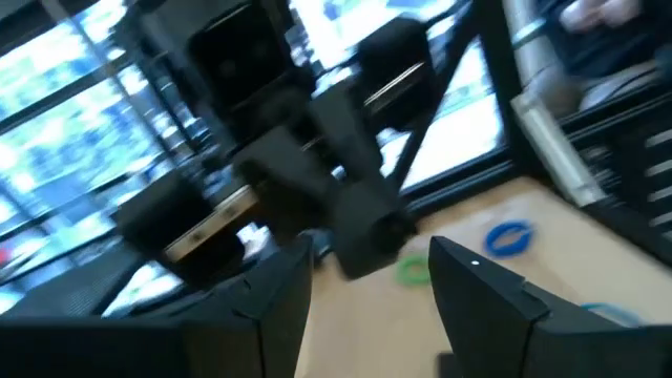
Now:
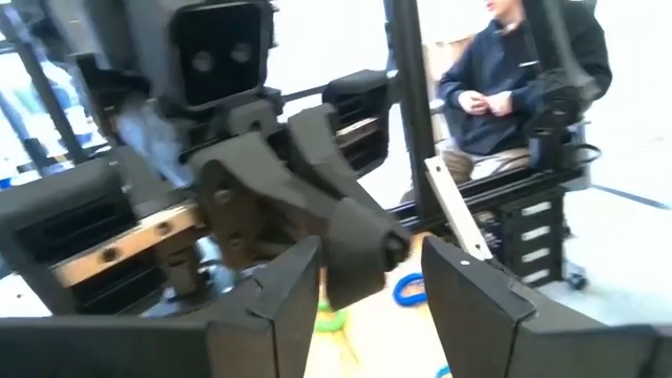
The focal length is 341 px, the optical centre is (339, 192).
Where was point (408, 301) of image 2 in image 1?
[505, 250]
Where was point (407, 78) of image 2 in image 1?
[482, 8]
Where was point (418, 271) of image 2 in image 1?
[512, 220]
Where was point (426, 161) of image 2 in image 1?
[512, 101]
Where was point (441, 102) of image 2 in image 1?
[539, 24]
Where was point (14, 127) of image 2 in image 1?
[146, 128]
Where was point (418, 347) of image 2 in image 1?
hidden
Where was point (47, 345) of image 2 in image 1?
on the gripper
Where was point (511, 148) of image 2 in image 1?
[639, 62]
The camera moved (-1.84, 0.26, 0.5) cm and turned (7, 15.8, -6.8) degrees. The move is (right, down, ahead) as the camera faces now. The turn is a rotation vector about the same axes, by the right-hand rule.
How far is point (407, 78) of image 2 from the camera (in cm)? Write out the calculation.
In image 1: (482, 8)
Lens distortion: small
Without the rotation = (482, 8) rotated by (-7, -15.8, 6.8) degrees = (392, 81)
Disparity in x = 392 - 407 = -15 px
Pixels from centre = 392 - 339 = 53 px
Depth = (focal length * move right - pixels from centre * move ahead) / disparity = (341 * (-1.84) - 53 * 0.5) / (-15) = (-627.44 - 26.5) / (-15) = -653.94 / (-15) = 43.6 cm
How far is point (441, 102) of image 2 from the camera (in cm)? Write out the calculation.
In image 1: (539, 24)
Lens distortion: small
Without the rotation = (539, 24) rotated by (-7, -15.8, 6.8) degrees = (435, 104)
Disparity in x = 435 - 441 = -6 px, too small to triangulate
Depth ≈ 151.5 cm
